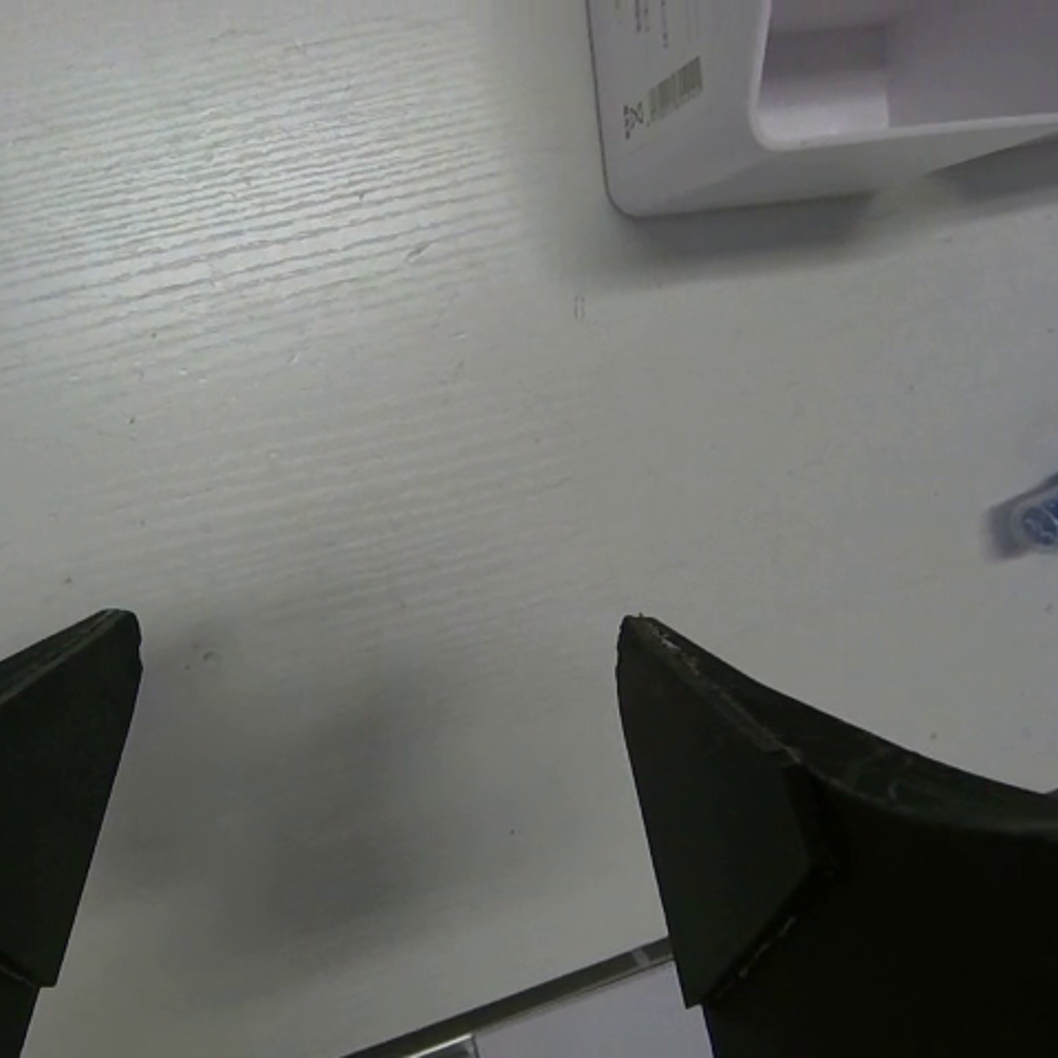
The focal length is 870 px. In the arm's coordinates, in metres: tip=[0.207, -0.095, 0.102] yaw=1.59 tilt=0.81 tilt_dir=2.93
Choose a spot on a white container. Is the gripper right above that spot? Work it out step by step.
White container: pixel (732, 100)
Spot straight below the gripper: (307, 564)
Offset right in the image ≈ 0.079 m
Offset up in the image ≈ 0.104 m
Image right, in the arm's axes = (cos(yaw), sin(yaw)) = (cos(1.59), sin(1.59)) = (-0.019, 1.000)
Image up, in the arm's axes = (-sin(yaw), cos(yaw)) = (-1.000, -0.019)
Move = offset right × image right + offset up × image up = 0.079 × (-0.019, 1.000) + 0.104 × (-1.000, -0.019) = (-0.106, 0.077) m
New position = tip + move = (0.207, -0.095) + (-0.106, 0.077) = (0.101, -0.018) m
Distance to move = √((-0.106)² + 0.077²) = 0.131 m
Lined up (within 0.02 m)? 0.131 ≥ 0.02, so no
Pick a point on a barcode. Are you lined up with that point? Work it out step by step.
Barcode: pixel (682, 87)
Spot straight below the gripper: (307, 564)
Offset right in the image ≈ 0.079 m
Offset up in the image ≈ 0.114 m
Image right, in the arm's axes = (cos(yaw), sin(yaw)) = (cos(1.59), sin(1.59)) = (-0.019, 1.000)
Image up, in the arm's axes = (-sin(yaw), cos(yaw)) = (-1.000, -0.019)
Move = offset right × image right + offset up × image up = 0.079 × (-0.019, 1.000) + 0.114 × (-1.000, -0.019) = (-0.116, 0.077) m
New position = tip + move = (0.207, -0.095) + (-0.116, 0.077) = (0.091, -0.018) m
Distance to move = √((-0.116)² + 0.077²) = 0.139 m
Lined up (within 0.02 m)? 0.139 ≥ 0.02, so no
